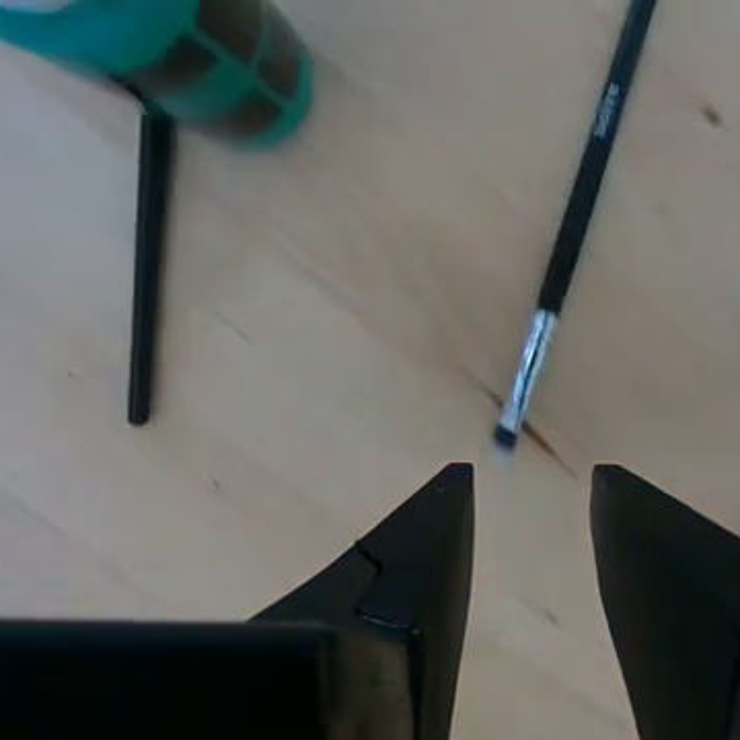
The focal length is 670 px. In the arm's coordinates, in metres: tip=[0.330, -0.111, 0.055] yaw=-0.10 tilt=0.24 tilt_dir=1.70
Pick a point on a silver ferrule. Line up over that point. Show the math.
Silver ferrule: pixel (541, 325)
Where the gripper would land: (523, 425)
Gap right in the picture ≈ 0.004 m
Gap up in the picture ≈ 0.026 m
Picture right, in the arm's axes = (cos(yaw), sin(yaw)) = (cos(-0.10), sin(-0.10)) = (0.995, -0.100)
Picture up, in the arm's axes = (-sin(yaw), cos(yaw)) = (0.100, 0.995)
Move = gap right * picture right + gap up * picture up = 0.004 * (0.995, -0.100) + 0.026 * (0.100, 0.995) = (0.007, 0.025) m
New position = tip + move = (0.330, -0.111) + (0.007, 0.025) = (0.337, -0.086) m
Distance to move = sqrt(0.007^2 + 0.025^2) = 0.026 m
Lined up before moving (within 0.02 m)? 0.026 >= 0.02, so no
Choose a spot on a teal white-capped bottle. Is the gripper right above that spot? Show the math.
Teal white-capped bottle: pixel (208, 54)
Where the gripper would land: (523, 425)
Gap right in the picture ≈ -0.053 m
Gap up in the picture ≈ 0.072 m
Picture right, in the arm's axes = (cos(yaw), sin(yaw)) = (cos(-0.10), sin(-0.10)) = (0.995, -0.100)
Picture up, in the arm's axes = (-sin(yaw), cos(yaw)) = (0.100, 0.995)
Move = gap right * picture right + gap up * picture up = -0.053 * (0.995, -0.100) + 0.072 * (0.100, 0.995) = (-0.046, 0.077) m
New position = tip + move = (0.330, -0.111) + (-0.046, 0.077) = (0.284, -0.034) m
Distance to move = sqrt((-0.046)^2 + 0.077^2) = 0.090 m
Lined up (within 0.02 m)? 0.090 >= 0.02, so no
